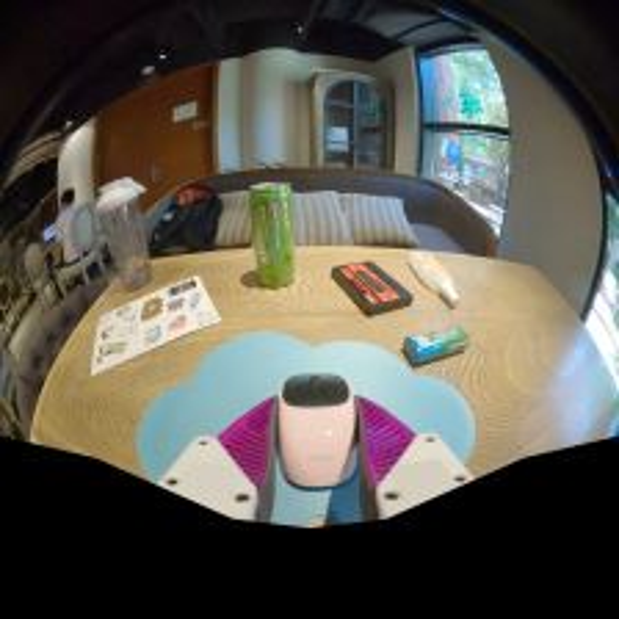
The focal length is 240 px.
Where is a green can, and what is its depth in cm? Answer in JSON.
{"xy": [269, 203], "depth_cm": 27.8}
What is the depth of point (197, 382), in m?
0.219
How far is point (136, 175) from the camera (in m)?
2.016
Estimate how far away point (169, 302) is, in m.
0.332
